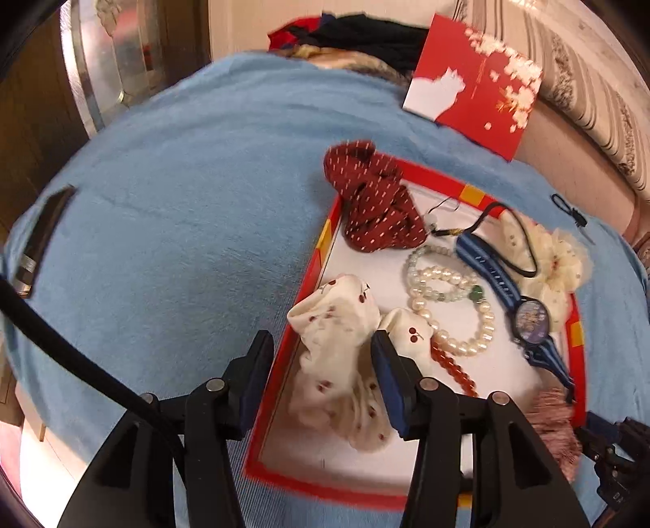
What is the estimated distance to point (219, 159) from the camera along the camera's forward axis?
0.698 feet

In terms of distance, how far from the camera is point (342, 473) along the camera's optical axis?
0.316 feet

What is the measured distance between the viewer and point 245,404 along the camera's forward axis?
0.072 m

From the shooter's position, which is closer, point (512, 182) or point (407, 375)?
point (407, 375)

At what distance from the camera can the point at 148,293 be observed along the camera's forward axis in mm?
135

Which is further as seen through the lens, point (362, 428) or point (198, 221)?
point (198, 221)

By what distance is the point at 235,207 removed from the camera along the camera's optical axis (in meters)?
0.183

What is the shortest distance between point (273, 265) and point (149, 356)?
0.100 m

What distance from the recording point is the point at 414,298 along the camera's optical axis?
0.154 metres

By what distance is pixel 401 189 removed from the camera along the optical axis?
0.568ft

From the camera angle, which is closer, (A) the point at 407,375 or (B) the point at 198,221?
(A) the point at 407,375

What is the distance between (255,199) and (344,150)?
80 mm

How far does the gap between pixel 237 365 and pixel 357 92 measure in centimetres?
46.0

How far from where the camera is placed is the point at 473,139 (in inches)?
13.76

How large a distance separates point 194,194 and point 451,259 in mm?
215

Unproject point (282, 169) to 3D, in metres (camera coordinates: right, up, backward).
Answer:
(-0.037, 0.094, -0.214)

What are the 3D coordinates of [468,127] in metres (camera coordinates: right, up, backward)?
(0.264, 0.264, -0.341)
